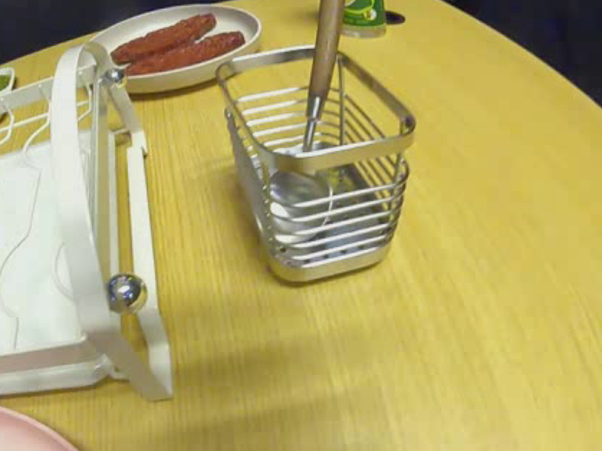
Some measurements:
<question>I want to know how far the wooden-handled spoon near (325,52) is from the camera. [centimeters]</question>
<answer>about 23.9 centimeters</answer>
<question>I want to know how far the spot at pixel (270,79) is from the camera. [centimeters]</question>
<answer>about 41.5 centimeters</answer>
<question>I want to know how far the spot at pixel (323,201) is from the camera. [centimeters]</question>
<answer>about 21.8 centimeters</answer>
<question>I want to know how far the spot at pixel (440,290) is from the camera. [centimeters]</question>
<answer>about 25.2 centimeters</answer>
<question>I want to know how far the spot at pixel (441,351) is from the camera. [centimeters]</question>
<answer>about 22.6 centimeters</answer>
